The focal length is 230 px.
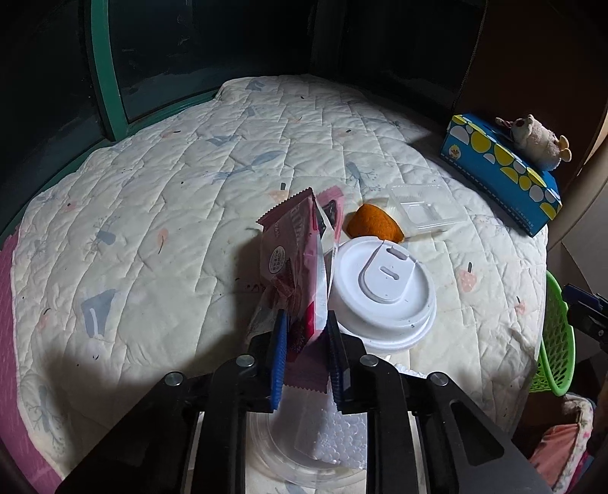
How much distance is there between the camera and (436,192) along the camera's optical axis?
26.6 centimetres

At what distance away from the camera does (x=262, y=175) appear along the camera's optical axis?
0.253 metres

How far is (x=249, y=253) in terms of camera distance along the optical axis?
19.3 centimetres

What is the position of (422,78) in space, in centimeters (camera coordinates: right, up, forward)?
(32.5, 48.8, 43.1)

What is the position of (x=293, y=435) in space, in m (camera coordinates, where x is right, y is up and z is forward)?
(-0.006, -0.113, 0.119)

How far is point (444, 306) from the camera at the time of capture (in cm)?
17.6

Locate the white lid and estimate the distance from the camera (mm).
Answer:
(384, 289), 142 mm

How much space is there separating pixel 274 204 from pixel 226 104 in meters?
0.336

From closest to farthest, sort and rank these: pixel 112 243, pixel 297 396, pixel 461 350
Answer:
1. pixel 297 396
2. pixel 461 350
3. pixel 112 243

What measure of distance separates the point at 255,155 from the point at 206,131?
0.124 metres

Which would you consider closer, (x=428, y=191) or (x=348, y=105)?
(x=428, y=191)

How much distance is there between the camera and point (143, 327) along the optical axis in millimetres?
147

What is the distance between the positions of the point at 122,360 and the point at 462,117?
51.8cm

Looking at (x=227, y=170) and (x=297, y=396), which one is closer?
(x=297, y=396)

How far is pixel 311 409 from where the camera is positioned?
0.109m

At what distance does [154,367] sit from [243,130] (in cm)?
33.4

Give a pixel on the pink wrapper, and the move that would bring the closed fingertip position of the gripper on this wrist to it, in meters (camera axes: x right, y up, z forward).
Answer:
[293, 262], offset (-0.005, 0.032, 0.005)

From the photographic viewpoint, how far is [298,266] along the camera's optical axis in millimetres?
128

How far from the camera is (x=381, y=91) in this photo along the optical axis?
0.540 metres
